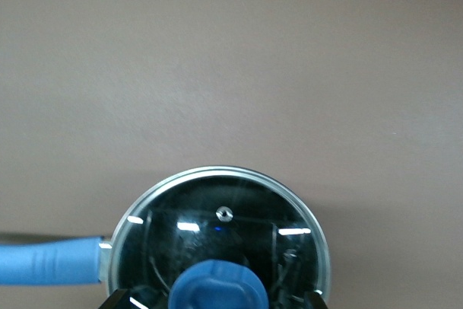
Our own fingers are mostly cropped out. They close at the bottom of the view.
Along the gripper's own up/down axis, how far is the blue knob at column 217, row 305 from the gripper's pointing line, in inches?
0.5 inches down.
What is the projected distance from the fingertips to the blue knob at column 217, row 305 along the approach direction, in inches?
0.6 inches.
